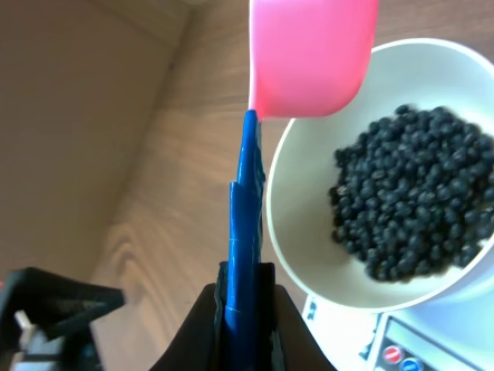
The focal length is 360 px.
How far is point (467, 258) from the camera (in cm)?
20.7
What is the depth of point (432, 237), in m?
0.223
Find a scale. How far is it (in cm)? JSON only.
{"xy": [463, 332], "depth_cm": 21.9}
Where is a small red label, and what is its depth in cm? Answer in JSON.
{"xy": [393, 352], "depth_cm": 25.2}
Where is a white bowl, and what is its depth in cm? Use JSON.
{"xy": [427, 73], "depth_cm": 23.3}
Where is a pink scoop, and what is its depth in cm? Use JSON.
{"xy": [313, 3], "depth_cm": 10.2}
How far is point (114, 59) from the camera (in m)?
0.844
